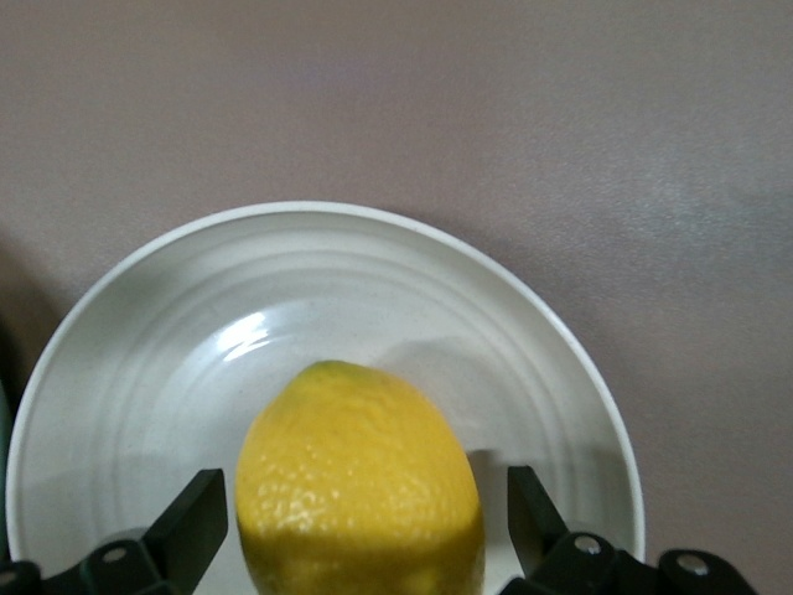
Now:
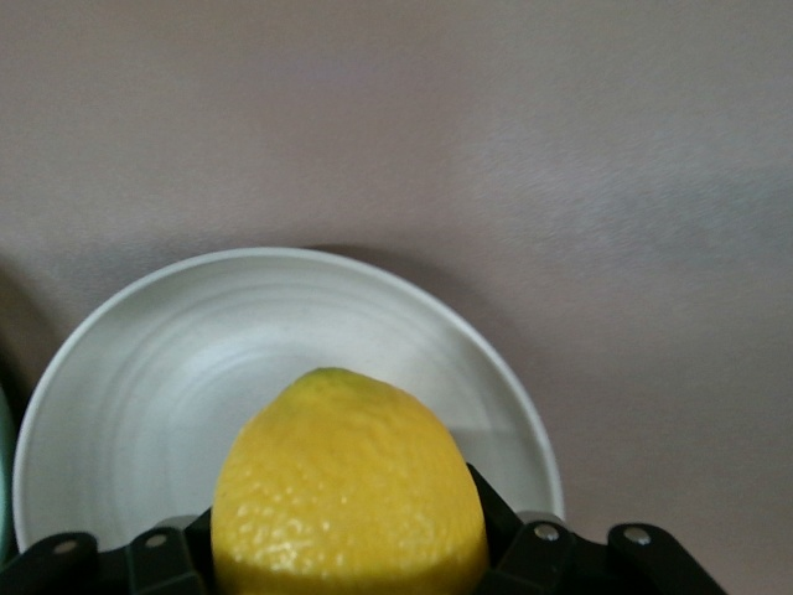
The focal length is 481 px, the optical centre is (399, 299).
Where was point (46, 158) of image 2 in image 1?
[48, 126]
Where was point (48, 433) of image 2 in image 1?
[48, 425]
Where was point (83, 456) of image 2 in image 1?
[87, 452]
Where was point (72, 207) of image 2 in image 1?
[76, 179]
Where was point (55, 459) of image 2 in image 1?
[56, 455]
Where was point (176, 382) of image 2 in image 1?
[189, 368]
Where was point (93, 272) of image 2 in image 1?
[99, 249]
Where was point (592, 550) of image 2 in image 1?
on the gripper
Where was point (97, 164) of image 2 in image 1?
[102, 130]
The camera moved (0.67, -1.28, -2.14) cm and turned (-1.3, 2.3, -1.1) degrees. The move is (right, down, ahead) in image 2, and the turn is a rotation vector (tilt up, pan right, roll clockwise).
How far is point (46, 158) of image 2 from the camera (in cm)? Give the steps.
Same point in image 1: (48, 126)
Lens distortion: small
Without the rotation = (48, 126) rotated by (1.3, -2.3, 1.1) degrees = (18, 101)
Parallax in y = 101 − 158 = -57 px
Pixels from centre = 101 − 299 = -198 px
Depth = (focal length × move down − pixels from centre × move ahead) ÷ parallax = (481 × (-1.28) − (-198) × (-2.14)) ÷ (-57) = (-615.68 − 423.72) ÷ (-57) = -1039.4 ÷ (-57) = 18.2 cm
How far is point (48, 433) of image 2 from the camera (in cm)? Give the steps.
Same point in image 1: (48, 425)
Lens distortion: small
Without the rotation = (48, 425) rotated by (1.3, -2.3, 1.1) degrees = (17, 410)
Parallax in x = 17 − 48 = -31 px
Pixels from centre = 17 − 399 = -382 px
Depth = (focal length × move right − pixels from centre × move ahead) ÷ parallax = (481 × 0.67 − (-382) × (-2.14)) ÷ (-31) = (322.27 − 817.48) ÷ (-31) = -495.21 ÷ (-31) = 16.0 cm
